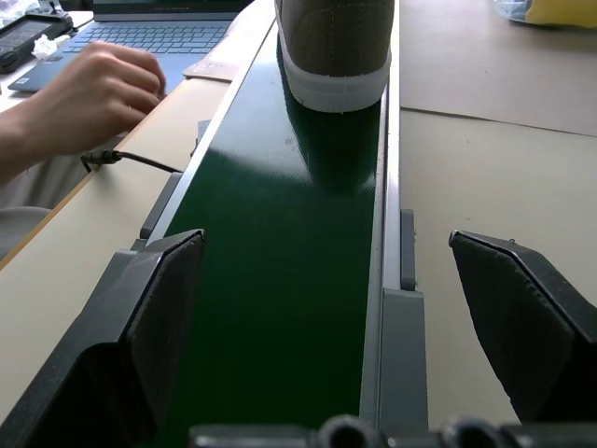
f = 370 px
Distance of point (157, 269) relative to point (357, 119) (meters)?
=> Close to 0.147 m.
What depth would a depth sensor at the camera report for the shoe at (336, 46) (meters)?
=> Estimated at 0.169 m.
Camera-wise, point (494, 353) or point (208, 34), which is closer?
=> Closer: point (494, 353)
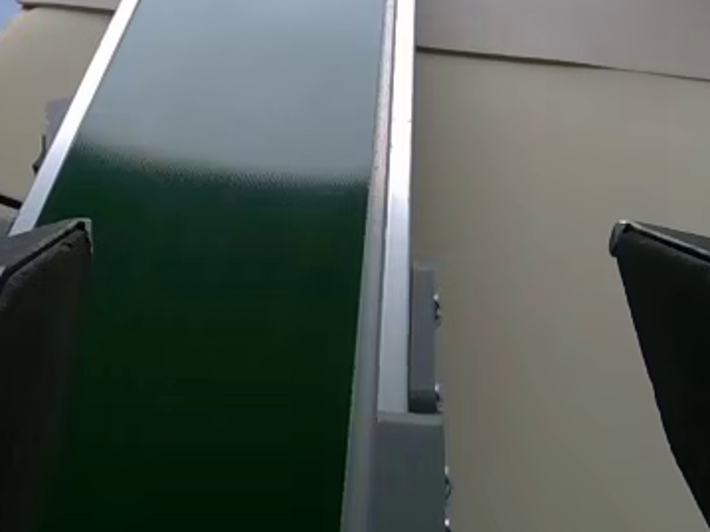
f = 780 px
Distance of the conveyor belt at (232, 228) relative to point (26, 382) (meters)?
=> Close to 0.097 m.
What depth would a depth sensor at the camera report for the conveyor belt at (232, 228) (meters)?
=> Estimated at 0.171 m.
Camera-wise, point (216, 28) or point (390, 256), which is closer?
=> Closer: point (390, 256)
